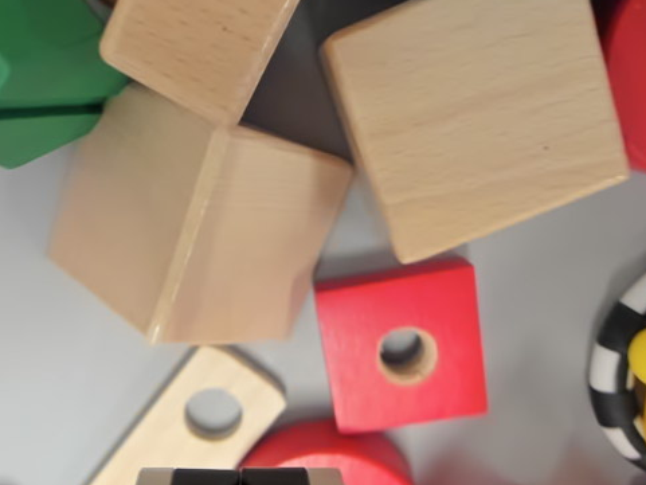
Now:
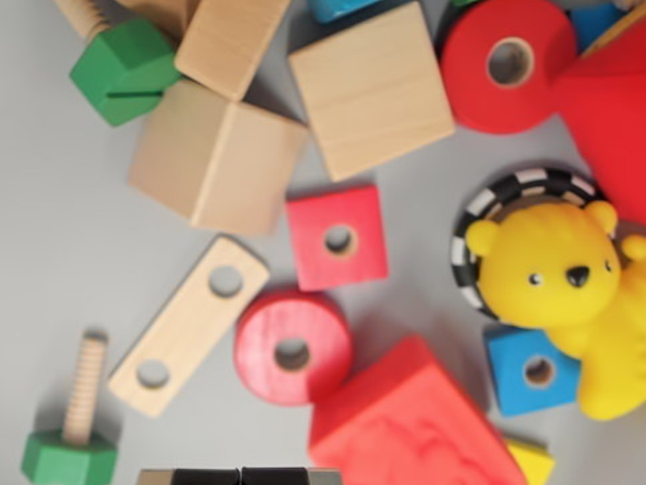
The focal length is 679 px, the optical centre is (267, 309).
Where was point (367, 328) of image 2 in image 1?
[446, 484]
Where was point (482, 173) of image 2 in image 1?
out of view
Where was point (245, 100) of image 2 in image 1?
[244, 122]
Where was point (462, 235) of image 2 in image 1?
[616, 346]
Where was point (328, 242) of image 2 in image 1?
[386, 355]
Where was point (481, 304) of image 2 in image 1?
[639, 453]
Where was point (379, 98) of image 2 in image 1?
[492, 118]
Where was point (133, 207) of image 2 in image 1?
[60, 296]
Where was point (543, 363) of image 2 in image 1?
out of view
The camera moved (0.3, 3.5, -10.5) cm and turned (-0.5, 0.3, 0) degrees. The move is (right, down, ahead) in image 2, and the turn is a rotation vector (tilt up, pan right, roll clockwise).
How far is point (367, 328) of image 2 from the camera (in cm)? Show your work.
Same point in image 1: (446, 484)
Lens distortion: small
With the camera's turn undone = (446, 484) rotated by (0.5, -0.3, 0) degrees = (442, 477)
Parallax in y = 477 − 328 = 149 px
Pixels from centre = 477 − 309 = 168 px
Depth = (focal length × move down − pixels from centre × move ahead) / parallax = (679 × 3.5 − 168 × (-10.5)) / 149 = (2376.5 − (-1764)) / 149 = 4140.5 / 149 = 27.8 cm
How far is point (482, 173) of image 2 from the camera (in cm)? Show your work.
Same point in image 1: out of view, so can't triangulate
Depth by eye ≈ 25.9 cm
